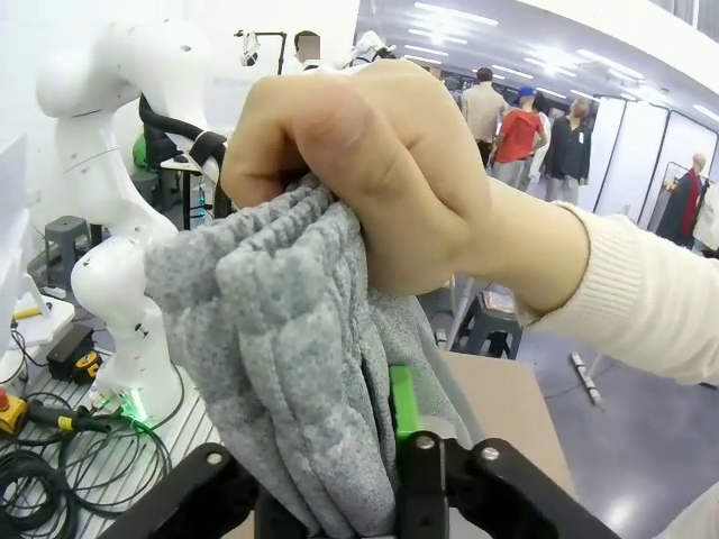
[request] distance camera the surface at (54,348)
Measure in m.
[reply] The depth is 0.77 meters.
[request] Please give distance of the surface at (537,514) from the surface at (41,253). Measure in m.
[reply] Around 3.32 meters, point to point.
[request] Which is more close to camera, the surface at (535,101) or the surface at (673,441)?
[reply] It looks like the surface at (673,441) is nearer.
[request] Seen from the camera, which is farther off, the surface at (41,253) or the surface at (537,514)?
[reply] That would be the surface at (41,253).
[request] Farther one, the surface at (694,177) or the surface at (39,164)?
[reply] The surface at (694,177) sits farther back.
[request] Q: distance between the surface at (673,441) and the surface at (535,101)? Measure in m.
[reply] Looks like 3.15 meters.
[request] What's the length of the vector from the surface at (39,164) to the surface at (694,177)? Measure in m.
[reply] I'd say 5.45 meters.
